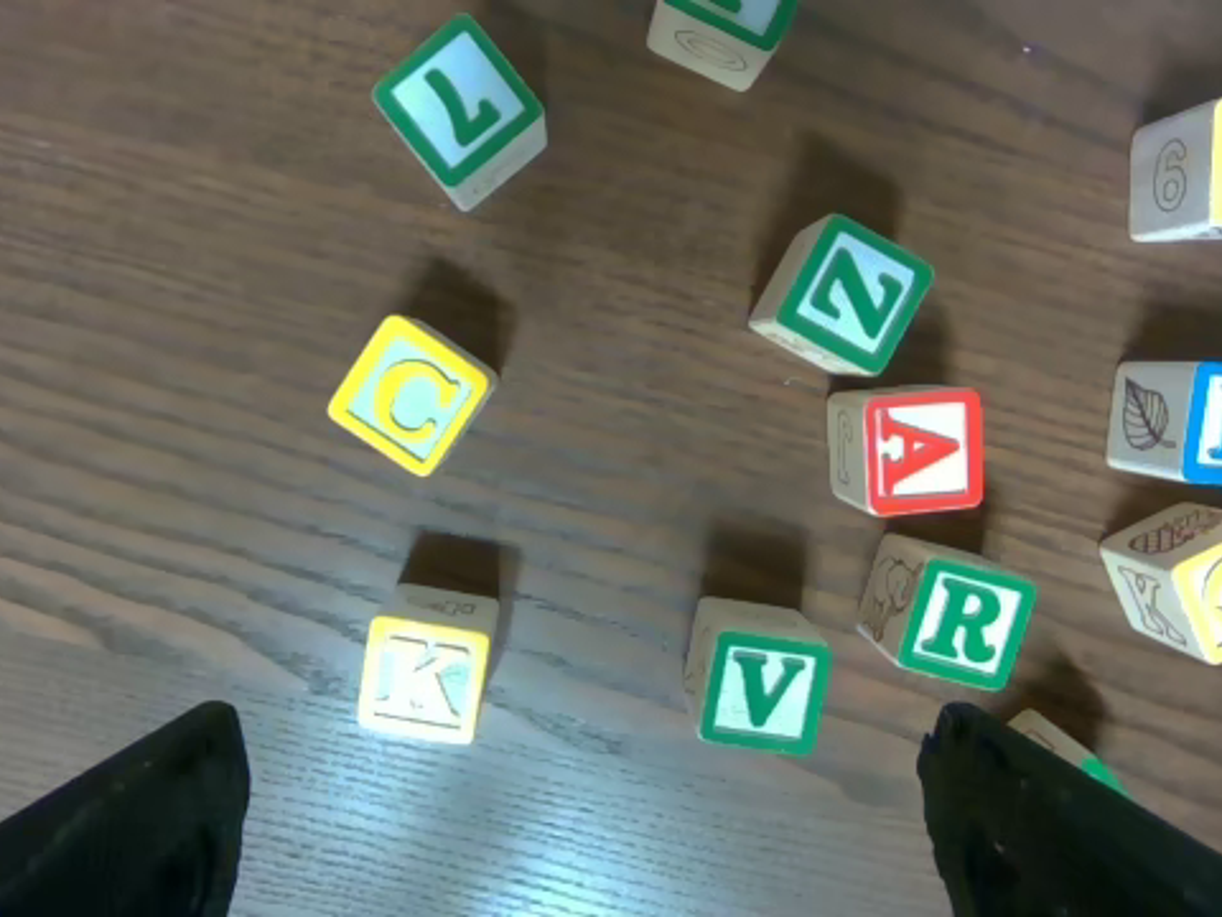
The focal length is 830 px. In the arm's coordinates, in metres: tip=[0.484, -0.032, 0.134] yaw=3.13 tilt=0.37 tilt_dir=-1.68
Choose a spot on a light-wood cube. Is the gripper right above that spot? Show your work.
Light-wood cube: at (1197, 564)
Going straight down, the gripper lands at: (555, 537)
Error right in the picture ≈ 0.162 m
Error up in the picture ≈ 0.000 m
Picture right, in the arm's axes = (cos(yaw), sin(yaw)) = (cos(3.13), sin(3.13)) = (-1.000, 0.012)
Picture up, in the arm's axes = (-sin(yaw), cos(yaw)) = (-0.012, -1.000)
Move = error right × picture right + error up × picture up = 0.162 × (-1.000, 0.012) + 0.000 × (-0.012, -1.000) = (-0.162, 0.002) m
Target = tip + move = (0.484, -0.032) + (-0.162, 0.002) = (0.322, -0.030) m
Length of the move = √((-0.162)² + 0.002²) = 0.162 m
Lined up (within 0.02 m)? 0.162 ≥ 0.02, so no
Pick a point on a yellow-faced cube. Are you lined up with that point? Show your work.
Yellow-faced cube: at (416, 385)
Going straight down, the gripper lands at: (555, 537)
Error right in the picture ≈ -0.034 m
Error up in the picture ≈ 0.043 m
Picture right, in the arm's axes = (cos(yaw), sin(yaw)) = (cos(3.13), sin(3.13)) = (-1.000, 0.012)
Picture up, in the arm's axes = (-sin(yaw), cos(yaw)) = (-0.012, -1.000)
Move = error right × picture right + error up × picture up = -0.034 × (-1.000, 0.012) + 0.043 × (-0.012, -1.000) = (0.033, -0.043) m
Target = tip + move = (0.484, -0.032) + (0.033, -0.043) = (0.517, -0.075) m
Length of the move = √(0.033² + (-0.043)²) = 0.054 m
Lined up (within 0.02 m)? 0.054 ≥ 0.02, so no
